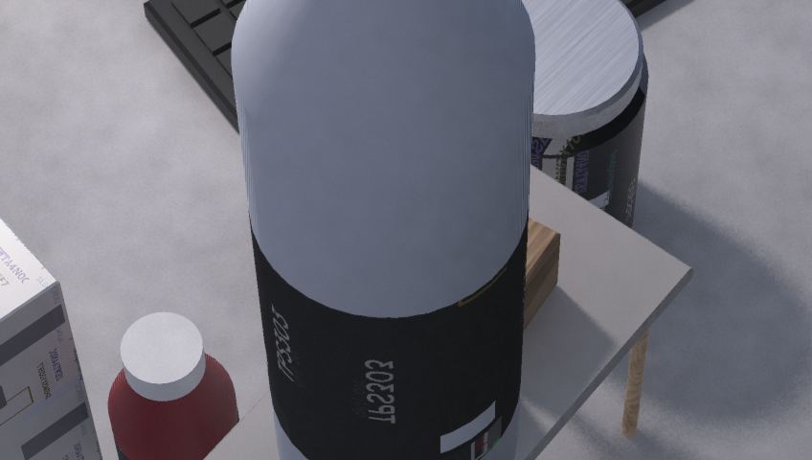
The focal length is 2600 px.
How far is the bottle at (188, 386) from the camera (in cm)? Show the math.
Real size ≈ 4.5 cm
Edge pixels: (112, 386), (233, 386)
Apparent size = 233 − 112 = 121 px
Distance = focal length × real size ÷ apparent size = 2600 × 4.5 ÷ 121 = 96.7 cm
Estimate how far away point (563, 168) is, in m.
1.029
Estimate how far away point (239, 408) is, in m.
1.081
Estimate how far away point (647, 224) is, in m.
1.127
